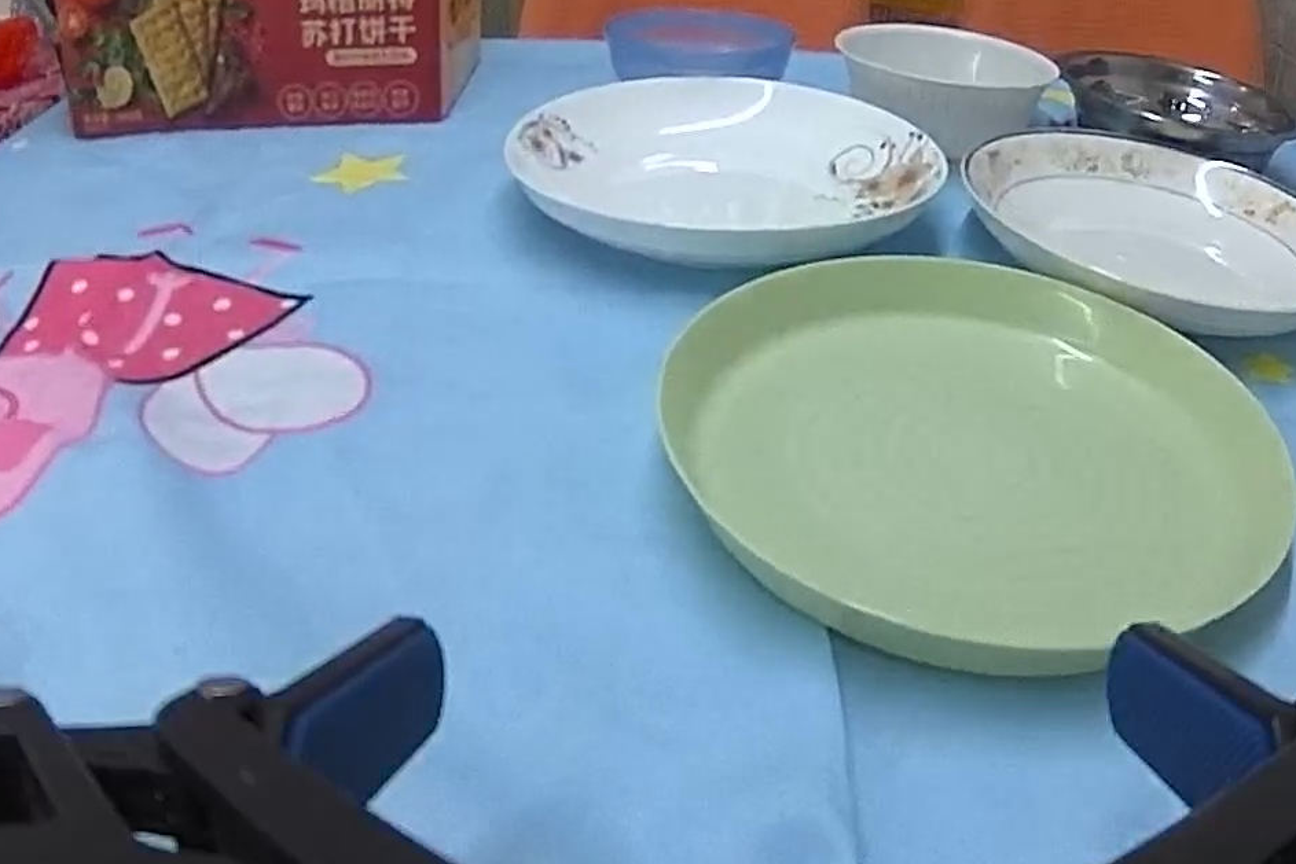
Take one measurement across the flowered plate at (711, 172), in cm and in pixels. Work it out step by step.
Actual size ≈ 17.5 cm
Edges: (508, 167), (945, 178)
Size in the image = sqrt((945 - 508)^2 + (178 - 167)^2) = 437 px
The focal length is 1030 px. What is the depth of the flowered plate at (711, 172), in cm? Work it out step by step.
Depth = focal length * actual size / size in the image = 1030 * 17.5 / 437 = 41.2 cm
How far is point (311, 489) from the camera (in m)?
0.249
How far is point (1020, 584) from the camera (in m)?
0.245
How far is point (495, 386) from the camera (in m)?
0.298
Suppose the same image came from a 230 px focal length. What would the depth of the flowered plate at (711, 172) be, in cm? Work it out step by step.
Depth = focal length * actual size / size in the image = 230 * 17.5 / 437 = 9.2 cm
